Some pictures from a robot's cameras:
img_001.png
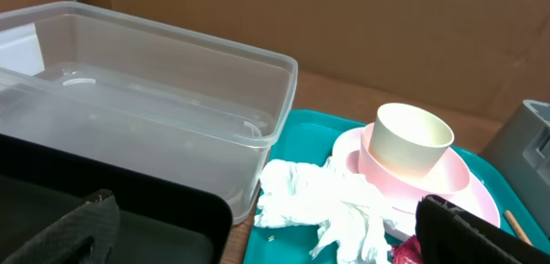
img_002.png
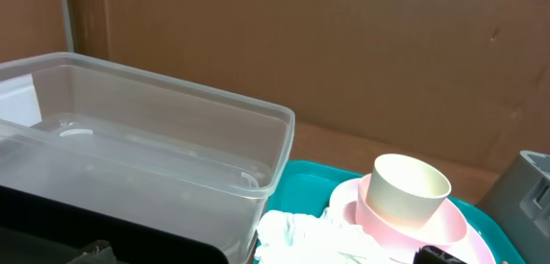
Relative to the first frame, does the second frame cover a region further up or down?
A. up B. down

A

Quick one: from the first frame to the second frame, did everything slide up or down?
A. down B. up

A

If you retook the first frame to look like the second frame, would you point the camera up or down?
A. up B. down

A

